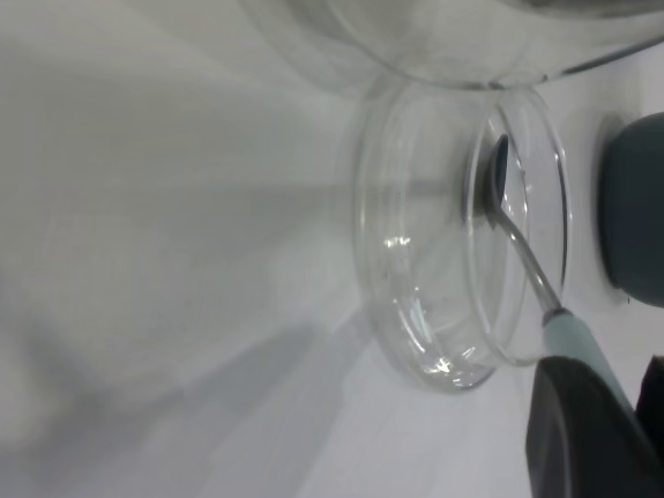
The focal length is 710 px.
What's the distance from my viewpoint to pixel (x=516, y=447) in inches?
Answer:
Pixel (x=516, y=447) sits about 9.8 inches away.
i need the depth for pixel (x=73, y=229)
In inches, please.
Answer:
Around 4.4 inches.
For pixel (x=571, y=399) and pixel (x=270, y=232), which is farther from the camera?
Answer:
pixel (x=270, y=232)
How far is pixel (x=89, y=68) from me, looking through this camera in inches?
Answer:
I'd say 4.5 inches.
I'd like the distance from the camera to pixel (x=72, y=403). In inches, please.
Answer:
The depth is 4.3 inches.
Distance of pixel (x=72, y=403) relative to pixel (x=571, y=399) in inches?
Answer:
3.0 inches or so.
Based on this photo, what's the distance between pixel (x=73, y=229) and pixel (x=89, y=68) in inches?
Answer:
It's about 1.0 inches.
